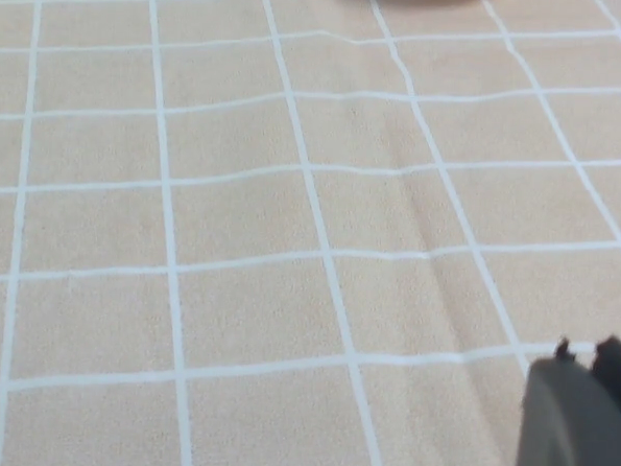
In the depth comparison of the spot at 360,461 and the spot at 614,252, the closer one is the spot at 360,461.
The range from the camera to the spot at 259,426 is 10.0 in.
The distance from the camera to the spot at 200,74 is 14.2 in.
